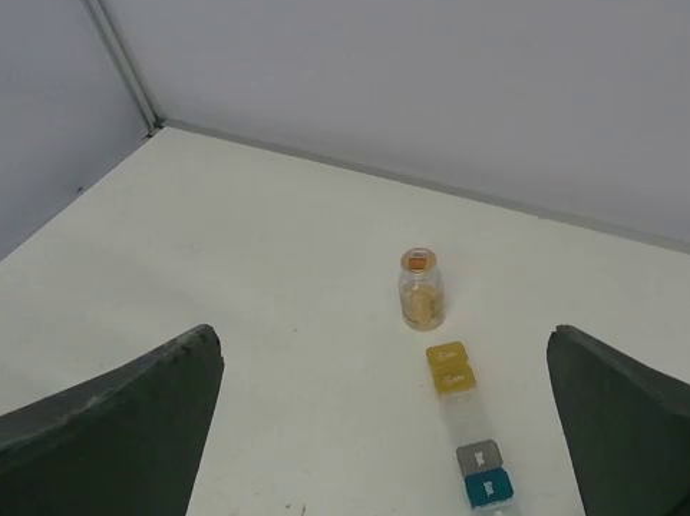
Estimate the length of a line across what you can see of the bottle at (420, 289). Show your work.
Actual span ≈ 4.7 cm
Endpoints: (399, 289), (442, 289)
Apparent span = 442 − 399 = 43 px
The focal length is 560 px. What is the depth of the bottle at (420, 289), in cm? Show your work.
Distance = focal length × actual span / apparent span = 560 × 4.7 / 43 = 61.2 cm
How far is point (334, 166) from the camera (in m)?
0.871
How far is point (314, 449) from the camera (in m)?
0.563
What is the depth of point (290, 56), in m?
0.795
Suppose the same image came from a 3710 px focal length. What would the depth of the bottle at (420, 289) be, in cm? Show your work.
Distance = focal length × actual span / apparent span = 3710 × 4.7 / 43 = 405.5 cm
